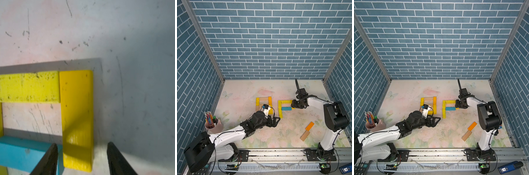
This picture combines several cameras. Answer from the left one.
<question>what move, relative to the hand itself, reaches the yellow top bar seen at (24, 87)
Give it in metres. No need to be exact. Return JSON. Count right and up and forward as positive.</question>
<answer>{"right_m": -0.06, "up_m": 0.04, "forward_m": 0.03}</answer>
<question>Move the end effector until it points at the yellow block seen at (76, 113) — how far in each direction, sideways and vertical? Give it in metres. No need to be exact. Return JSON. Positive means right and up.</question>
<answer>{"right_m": 0.00, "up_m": 0.03}</answer>
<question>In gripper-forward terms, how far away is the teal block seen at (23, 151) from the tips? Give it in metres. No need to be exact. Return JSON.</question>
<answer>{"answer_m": 0.01}</answer>
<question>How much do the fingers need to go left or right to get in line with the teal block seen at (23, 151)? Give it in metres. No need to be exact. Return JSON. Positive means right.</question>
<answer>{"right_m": -0.07}</answer>
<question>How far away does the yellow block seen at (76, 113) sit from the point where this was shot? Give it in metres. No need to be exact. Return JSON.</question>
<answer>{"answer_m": 0.09}</answer>
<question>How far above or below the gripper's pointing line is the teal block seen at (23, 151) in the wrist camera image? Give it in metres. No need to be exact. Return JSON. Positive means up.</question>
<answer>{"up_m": -0.02}</answer>
